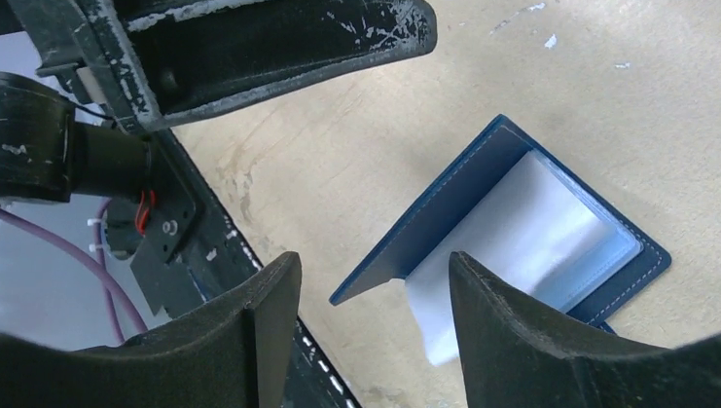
[INFO] viewer distance to pixel [178, 37]: 11 cm.
[INFO] farthest of pixel [381, 385] and pixel [106, 166]: Pixel [106, 166].
[INFO] range to pixel [187, 275]: 37 cm.
